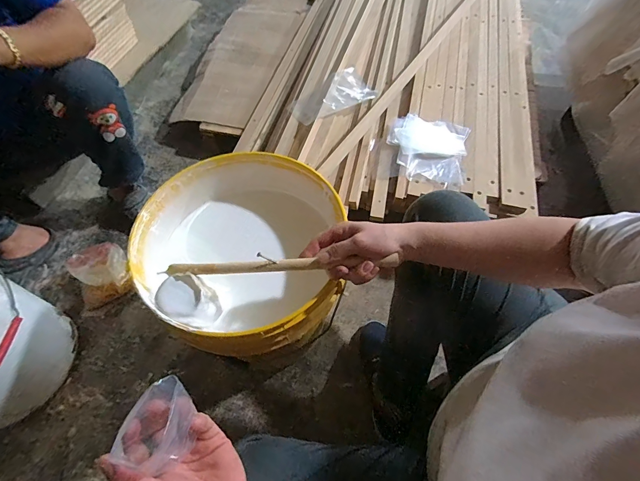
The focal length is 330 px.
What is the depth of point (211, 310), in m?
0.42
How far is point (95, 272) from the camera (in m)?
0.79
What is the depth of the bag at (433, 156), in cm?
79.3
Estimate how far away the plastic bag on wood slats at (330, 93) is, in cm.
86.6
